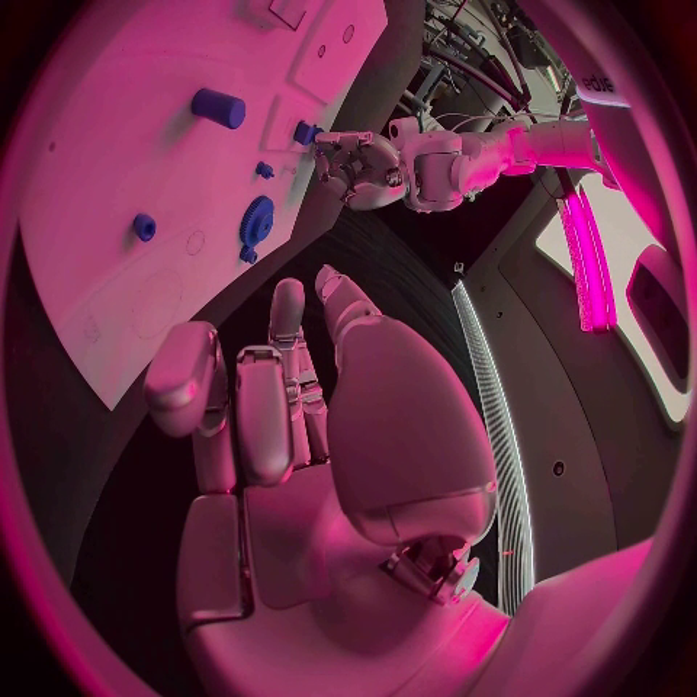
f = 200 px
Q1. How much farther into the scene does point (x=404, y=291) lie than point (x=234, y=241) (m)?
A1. I'd say 1.54 metres.

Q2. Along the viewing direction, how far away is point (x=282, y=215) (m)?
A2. Looks like 0.30 metres.

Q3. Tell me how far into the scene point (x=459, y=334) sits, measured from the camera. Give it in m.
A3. That's 2.13 metres.

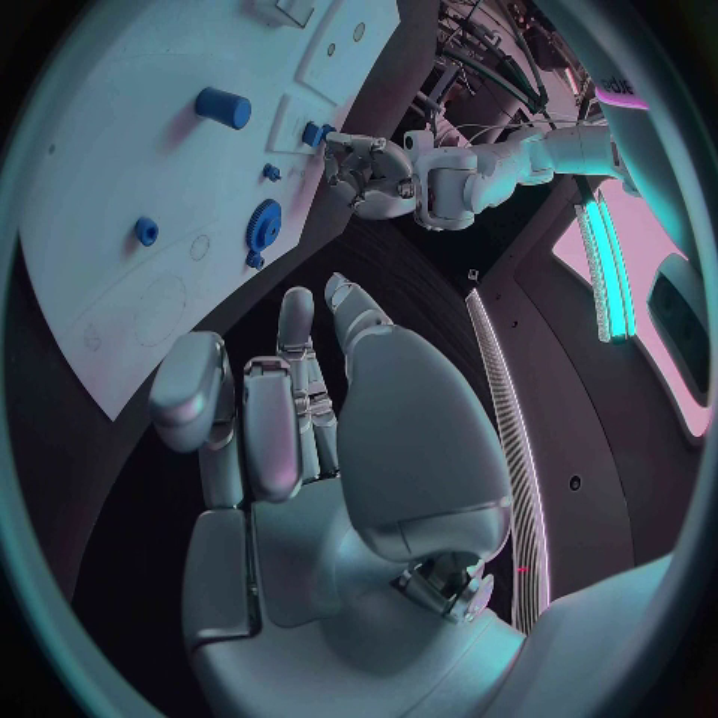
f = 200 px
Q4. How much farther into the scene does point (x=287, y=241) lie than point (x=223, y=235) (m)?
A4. I'd say 0.17 metres.

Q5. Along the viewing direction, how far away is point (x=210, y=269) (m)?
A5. Looks like 0.18 metres.

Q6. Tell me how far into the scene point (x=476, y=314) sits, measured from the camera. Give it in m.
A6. That's 2.33 metres.

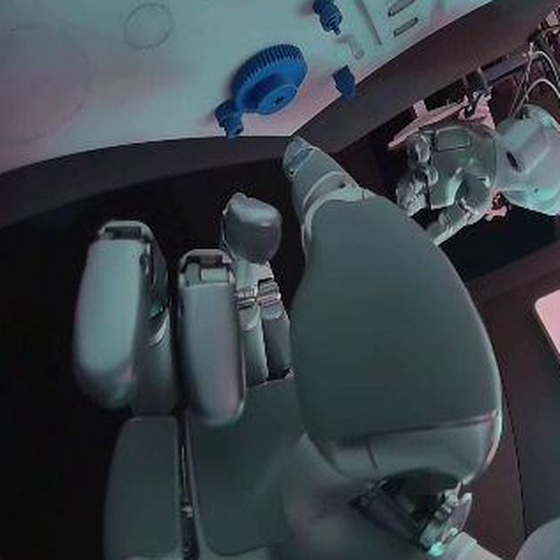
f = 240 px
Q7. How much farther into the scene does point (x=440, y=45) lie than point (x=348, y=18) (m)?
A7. I'd say 0.08 metres.

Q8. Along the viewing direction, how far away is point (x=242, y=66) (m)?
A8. Looks like 0.13 metres.

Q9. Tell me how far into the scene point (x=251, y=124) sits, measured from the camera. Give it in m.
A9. That's 0.23 metres.

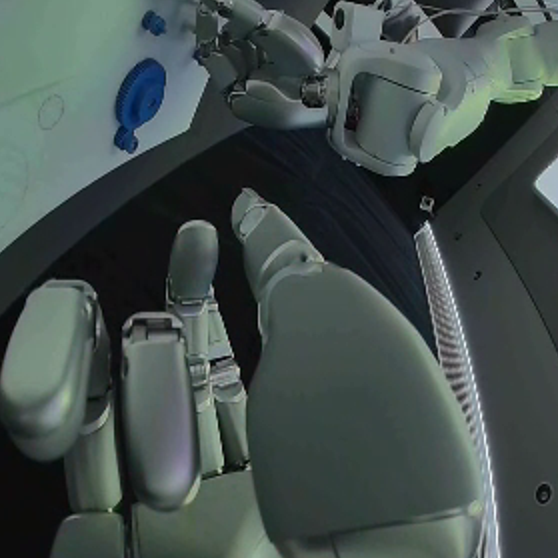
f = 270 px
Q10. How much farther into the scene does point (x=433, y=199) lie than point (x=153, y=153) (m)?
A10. I'd say 2.23 metres.

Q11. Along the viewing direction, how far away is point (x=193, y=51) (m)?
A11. Looks like 0.26 metres.

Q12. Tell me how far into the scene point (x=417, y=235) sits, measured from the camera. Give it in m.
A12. That's 2.73 metres.

